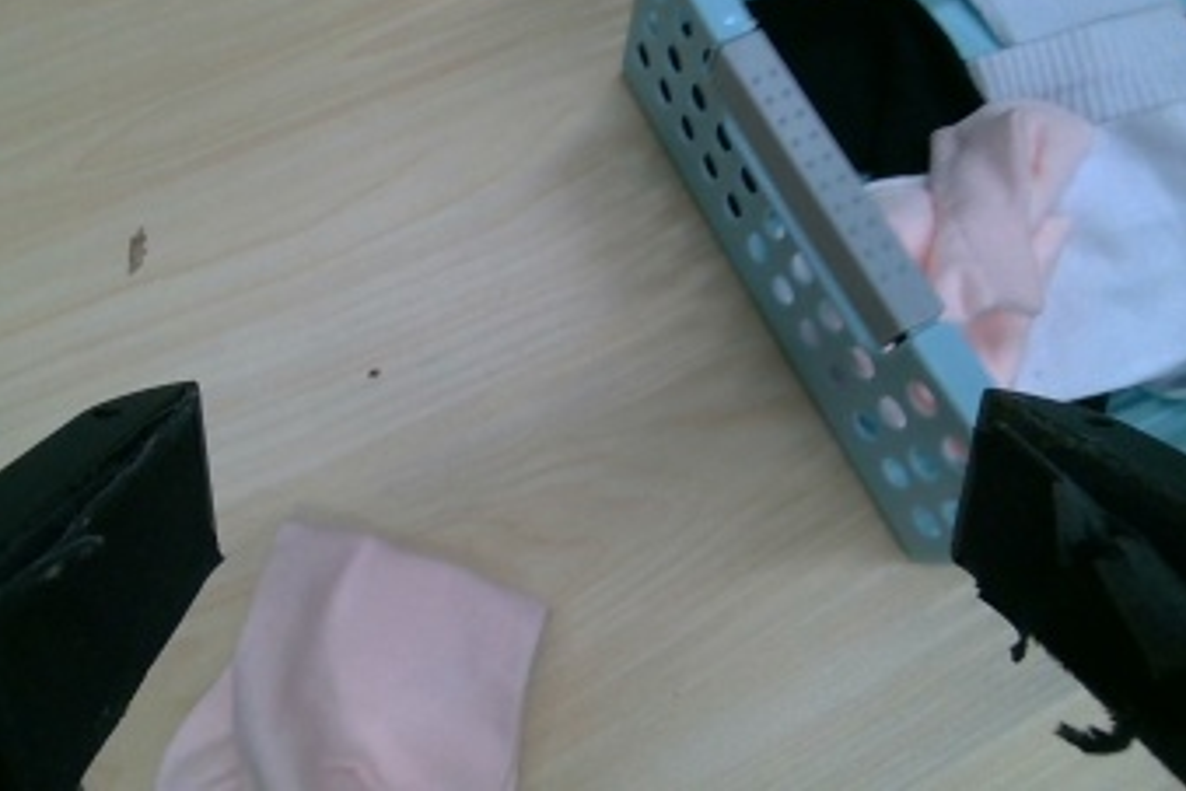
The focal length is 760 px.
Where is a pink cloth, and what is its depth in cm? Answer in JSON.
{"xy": [369, 694], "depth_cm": 21.2}
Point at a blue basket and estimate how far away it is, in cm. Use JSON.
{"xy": [872, 309], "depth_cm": 16.3}
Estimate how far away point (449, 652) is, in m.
0.215
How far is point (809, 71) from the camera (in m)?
0.262
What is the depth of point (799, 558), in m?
0.225
